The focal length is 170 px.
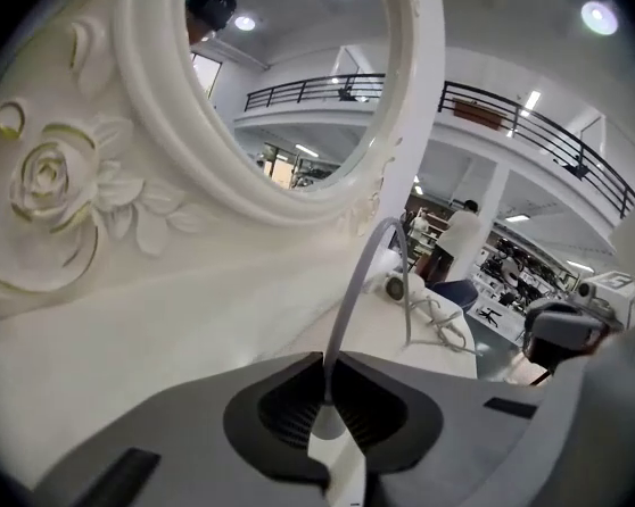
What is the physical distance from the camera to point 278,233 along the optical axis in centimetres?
23.8

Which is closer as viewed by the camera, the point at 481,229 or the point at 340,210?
the point at 340,210

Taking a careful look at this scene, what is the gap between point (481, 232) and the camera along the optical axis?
6.246ft

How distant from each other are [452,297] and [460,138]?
296.4 cm

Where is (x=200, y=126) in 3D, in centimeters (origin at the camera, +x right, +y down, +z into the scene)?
(-8.9, -9.7, 10.1)

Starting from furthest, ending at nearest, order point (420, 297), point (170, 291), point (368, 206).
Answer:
point (368, 206), point (420, 297), point (170, 291)

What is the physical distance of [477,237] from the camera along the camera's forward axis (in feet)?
6.381

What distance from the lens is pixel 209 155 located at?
0.119 metres

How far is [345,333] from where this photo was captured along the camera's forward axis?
26.3 cm

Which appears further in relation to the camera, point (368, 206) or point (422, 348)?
point (368, 206)

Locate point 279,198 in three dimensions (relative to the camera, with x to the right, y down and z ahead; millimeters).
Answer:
(-45, -65, 197)

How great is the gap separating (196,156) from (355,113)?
3810 mm

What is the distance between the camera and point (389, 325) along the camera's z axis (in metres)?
0.309

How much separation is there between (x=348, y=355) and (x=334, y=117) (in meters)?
4.137

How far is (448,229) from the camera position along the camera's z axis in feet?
7.008

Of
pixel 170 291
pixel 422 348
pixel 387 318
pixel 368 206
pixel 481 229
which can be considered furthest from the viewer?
pixel 481 229

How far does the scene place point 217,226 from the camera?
165 millimetres

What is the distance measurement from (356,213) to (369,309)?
0.759 feet

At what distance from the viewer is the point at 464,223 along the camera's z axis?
1.925 metres

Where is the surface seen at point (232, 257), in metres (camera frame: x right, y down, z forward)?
(-0.101, 0.004, 0.194)

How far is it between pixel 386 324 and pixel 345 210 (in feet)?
0.810

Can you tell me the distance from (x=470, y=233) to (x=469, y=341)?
2450 millimetres

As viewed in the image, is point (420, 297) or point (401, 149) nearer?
point (420, 297)
